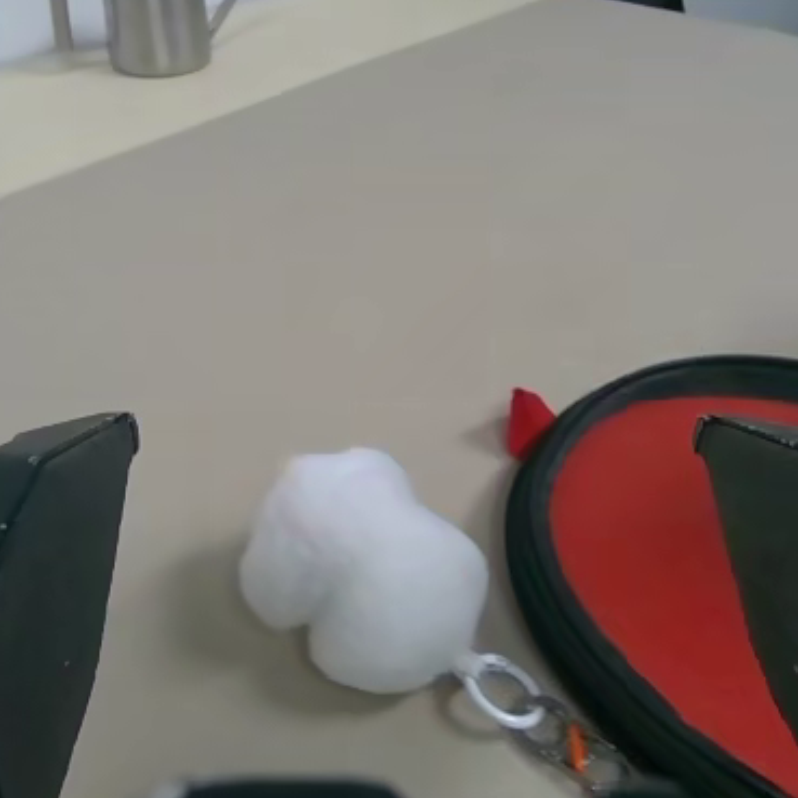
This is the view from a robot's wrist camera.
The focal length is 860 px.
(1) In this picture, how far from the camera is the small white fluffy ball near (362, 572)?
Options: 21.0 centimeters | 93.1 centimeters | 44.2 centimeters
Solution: 21.0 centimeters
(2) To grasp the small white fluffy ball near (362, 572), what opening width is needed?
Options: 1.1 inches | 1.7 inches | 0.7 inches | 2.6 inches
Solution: 1.7 inches
